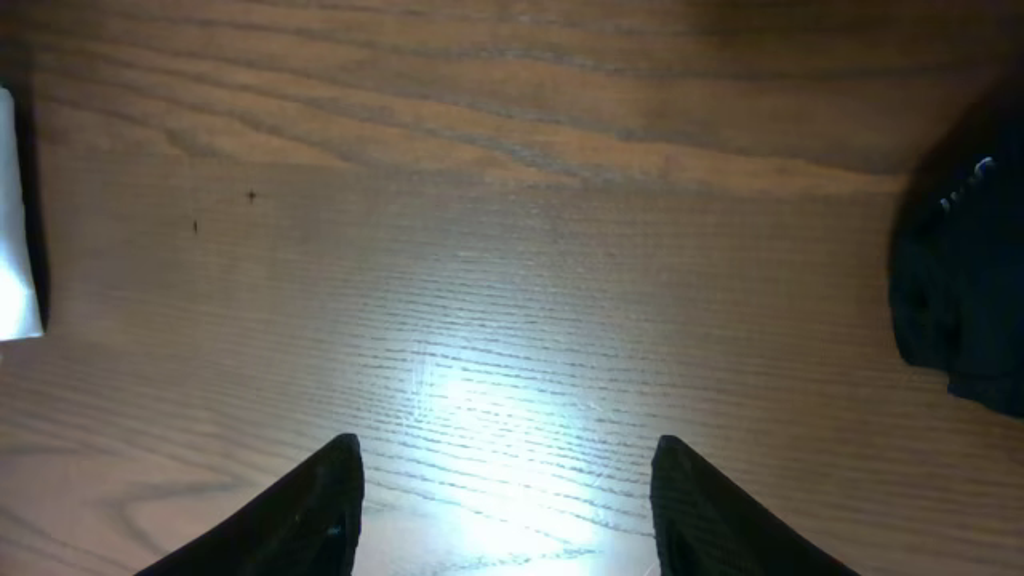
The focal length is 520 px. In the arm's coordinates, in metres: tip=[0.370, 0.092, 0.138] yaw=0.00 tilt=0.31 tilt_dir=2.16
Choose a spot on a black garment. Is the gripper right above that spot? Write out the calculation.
Black garment: at (957, 240)
Spot straight below the gripper: (564, 307)
Offset right in the image ≈ 0.133 m
Offset up in the image ≈ 0.037 m
Image right, in the arm's axes = (cos(yaw), sin(yaw)) = (cos(0.00), sin(0.00)) = (1.000, 0.000)
Image up, in the arm's axes = (-sin(yaw), cos(yaw)) = (0.000, 1.000)
Move = offset right * image right + offset up * image up = 0.133 * (1.000, 0.000) + 0.037 * (0.000, 1.000) = (0.133, 0.037) m
New position = tip + move = (0.370, 0.092) + (0.133, 0.037) = (0.503, 0.129) m
Length of the move = sqrt(0.133^2 + 0.037^2) = 0.138 m
Lined up (within 0.02 m)? 0.138 >= 0.02, so no
